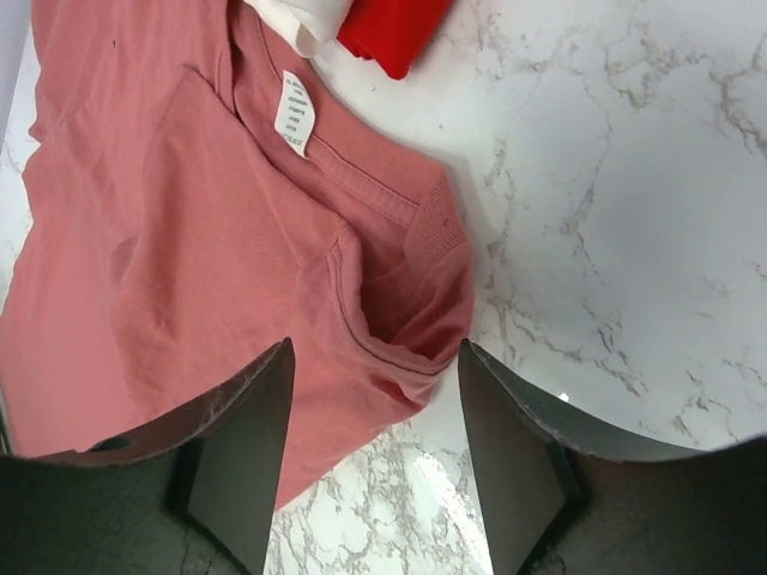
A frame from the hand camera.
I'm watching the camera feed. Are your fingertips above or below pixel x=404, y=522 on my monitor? above
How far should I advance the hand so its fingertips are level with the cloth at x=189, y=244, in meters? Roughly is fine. 0.13m
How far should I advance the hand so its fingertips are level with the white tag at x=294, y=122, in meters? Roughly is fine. 0.12m
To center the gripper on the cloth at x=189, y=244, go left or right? left
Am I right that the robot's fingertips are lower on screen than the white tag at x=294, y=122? yes
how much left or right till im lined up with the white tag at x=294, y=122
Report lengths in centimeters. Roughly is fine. left: 4cm
